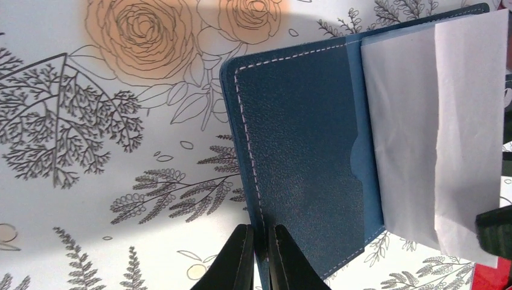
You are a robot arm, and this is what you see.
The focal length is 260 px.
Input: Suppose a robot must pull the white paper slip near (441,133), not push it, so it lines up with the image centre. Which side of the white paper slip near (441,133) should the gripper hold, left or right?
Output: Left.
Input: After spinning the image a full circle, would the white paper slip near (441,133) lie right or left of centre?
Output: Right.
